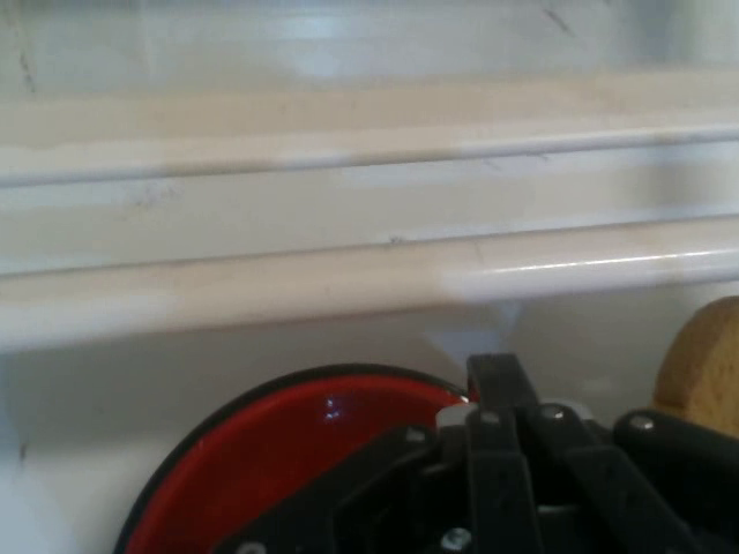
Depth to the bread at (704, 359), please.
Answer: About 22.5 cm from the camera.
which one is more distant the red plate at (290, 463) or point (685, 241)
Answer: I'd go with the red plate at (290, 463).
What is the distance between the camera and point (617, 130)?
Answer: Approximately 17.9 cm.
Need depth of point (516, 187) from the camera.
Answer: It's about 34.4 cm away.
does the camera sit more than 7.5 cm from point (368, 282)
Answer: Yes.
